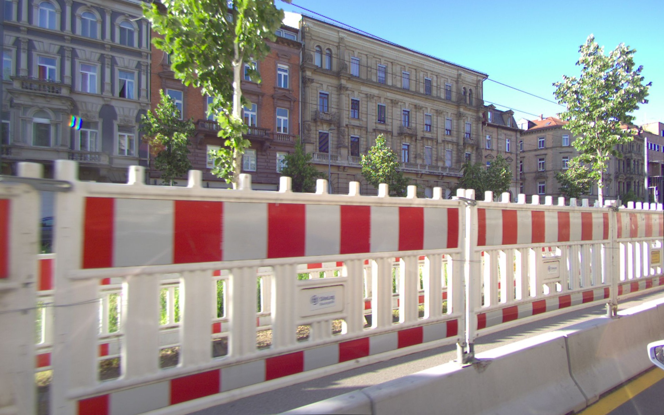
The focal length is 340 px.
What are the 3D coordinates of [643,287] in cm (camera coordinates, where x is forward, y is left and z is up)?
(387, -351, -84)

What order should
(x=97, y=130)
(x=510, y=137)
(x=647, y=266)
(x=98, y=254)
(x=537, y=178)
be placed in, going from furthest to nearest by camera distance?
(x=537, y=178) → (x=510, y=137) → (x=97, y=130) → (x=647, y=266) → (x=98, y=254)

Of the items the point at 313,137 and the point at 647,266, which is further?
the point at 313,137

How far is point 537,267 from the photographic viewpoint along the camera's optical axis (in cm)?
661

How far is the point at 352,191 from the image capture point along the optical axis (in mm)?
34448

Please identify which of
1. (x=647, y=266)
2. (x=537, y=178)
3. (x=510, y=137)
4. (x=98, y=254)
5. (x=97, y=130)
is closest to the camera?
(x=98, y=254)

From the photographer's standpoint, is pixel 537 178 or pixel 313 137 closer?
pixel 313 137

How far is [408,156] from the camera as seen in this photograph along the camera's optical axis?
38.0 m

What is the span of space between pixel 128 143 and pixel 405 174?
1062 inches

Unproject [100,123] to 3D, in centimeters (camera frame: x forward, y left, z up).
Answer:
(2370, 1627, 577)

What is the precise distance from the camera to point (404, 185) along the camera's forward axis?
31817mm

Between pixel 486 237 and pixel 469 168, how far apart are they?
36.6 metres

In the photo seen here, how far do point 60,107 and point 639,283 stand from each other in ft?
93.1

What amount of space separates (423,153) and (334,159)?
1252 centimetres

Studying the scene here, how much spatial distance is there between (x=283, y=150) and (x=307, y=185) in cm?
599

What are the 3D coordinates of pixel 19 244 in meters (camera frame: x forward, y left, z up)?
(10.45, 9.67, -1.02)

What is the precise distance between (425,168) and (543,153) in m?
31.8

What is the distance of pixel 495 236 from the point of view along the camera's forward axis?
2430 millimetres

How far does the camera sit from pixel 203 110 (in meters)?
4.69

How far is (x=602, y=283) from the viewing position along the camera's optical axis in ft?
10.3

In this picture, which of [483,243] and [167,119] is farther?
[167,119]

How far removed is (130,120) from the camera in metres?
24.6

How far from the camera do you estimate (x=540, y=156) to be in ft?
191
